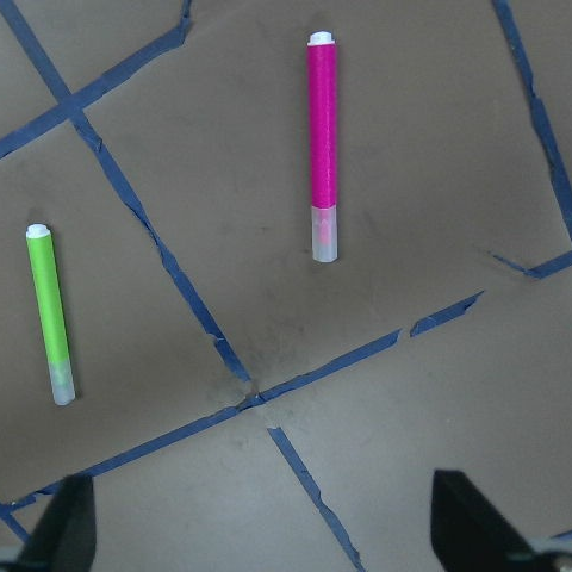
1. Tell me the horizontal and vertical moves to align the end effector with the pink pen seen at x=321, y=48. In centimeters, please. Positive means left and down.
[-4.4, -17.6]
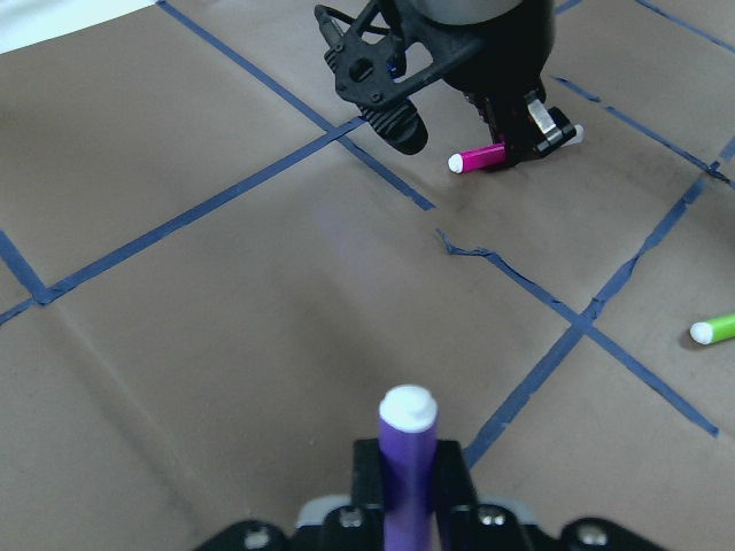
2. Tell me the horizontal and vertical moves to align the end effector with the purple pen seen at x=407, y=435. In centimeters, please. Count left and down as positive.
[0.3, -1.9]
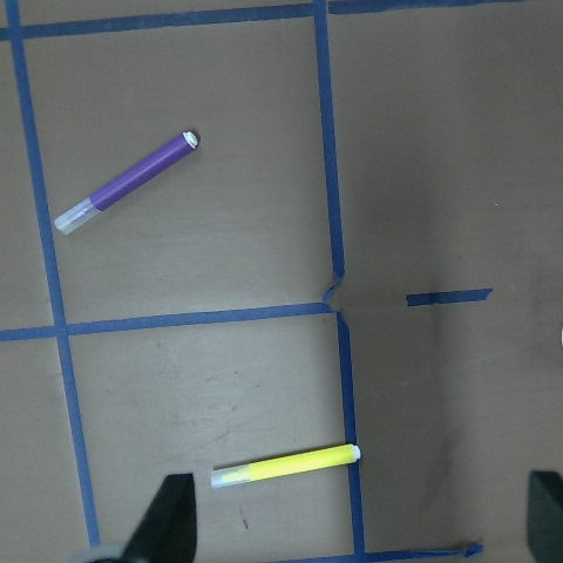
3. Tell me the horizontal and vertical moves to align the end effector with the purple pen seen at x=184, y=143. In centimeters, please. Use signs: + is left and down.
[12.1, -13.9]
